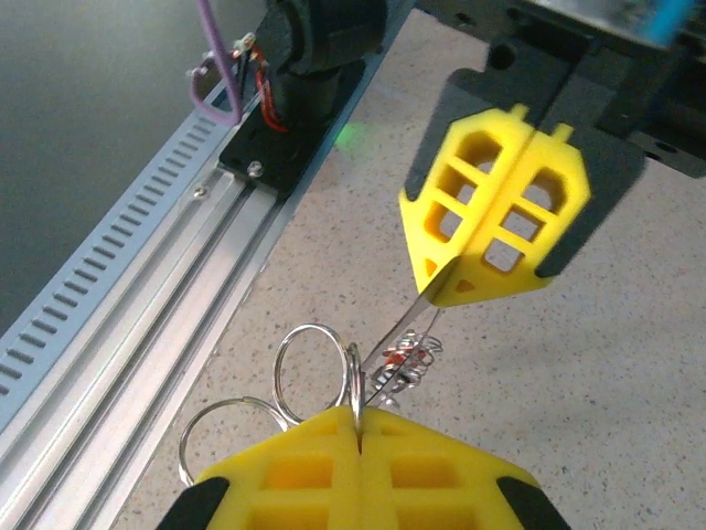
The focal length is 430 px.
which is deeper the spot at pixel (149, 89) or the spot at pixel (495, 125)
Of the spot at pixel (149, 89) and the spot at pixel (495, 125), the more remote from the camera is the spot at pixel (149, 89).
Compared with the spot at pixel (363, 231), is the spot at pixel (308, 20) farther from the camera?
No
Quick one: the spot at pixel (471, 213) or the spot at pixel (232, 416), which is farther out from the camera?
Looking at the spot at pixel (232, 416) and the spot at pixel (471, 213), the one further back is the spot at pixel (232, 416).
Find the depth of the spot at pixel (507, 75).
Relative to the camera, the spot at pixel (507, 75) sits at a depth of 107 millimetres.
